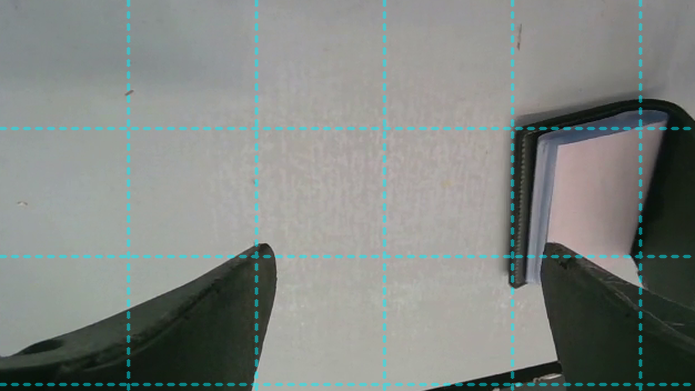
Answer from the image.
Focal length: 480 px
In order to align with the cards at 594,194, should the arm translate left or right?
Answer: right
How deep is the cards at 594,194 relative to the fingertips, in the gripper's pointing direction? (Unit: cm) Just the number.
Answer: 8.2
